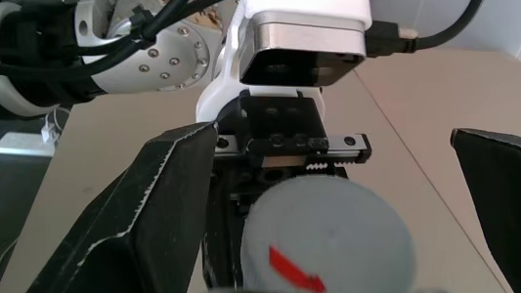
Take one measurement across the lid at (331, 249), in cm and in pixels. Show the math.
Physical size ≈ 4.9 cm
Edges: (248, 214), (411, 283)
Size in pixels = sqrt((411 - 248)^2 + (283 - 214)^2) = 177 px
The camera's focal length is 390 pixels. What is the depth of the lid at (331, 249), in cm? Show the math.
Distance = focal length * physical size / size in pixels = 390 * 4.9 / 177 = 10.8 cm
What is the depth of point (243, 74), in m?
0.150
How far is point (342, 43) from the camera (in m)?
0.133
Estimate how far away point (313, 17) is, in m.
0.126
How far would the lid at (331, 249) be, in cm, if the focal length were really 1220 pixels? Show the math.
Distance = focal length * physical size / size in pixels = 1220 * 4.9 / 177 = 33.8 cm
